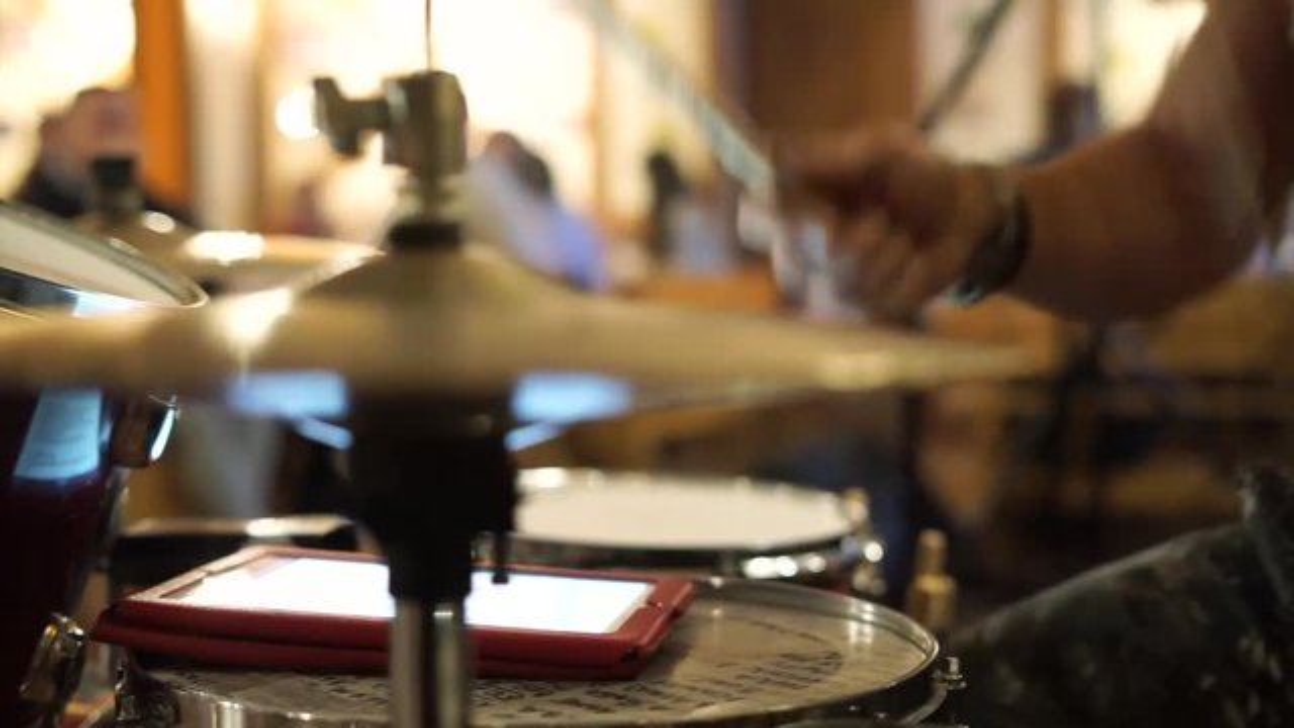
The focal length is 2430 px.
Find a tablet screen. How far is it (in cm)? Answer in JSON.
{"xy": [381, 605], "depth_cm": 106.3}
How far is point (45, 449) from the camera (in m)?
1.067
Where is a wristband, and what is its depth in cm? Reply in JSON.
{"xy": [997, 243], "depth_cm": 128.8}
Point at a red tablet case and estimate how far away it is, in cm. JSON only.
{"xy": [371, 631], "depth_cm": 102.3}
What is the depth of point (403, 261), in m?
0.900
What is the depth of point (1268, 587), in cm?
119.4
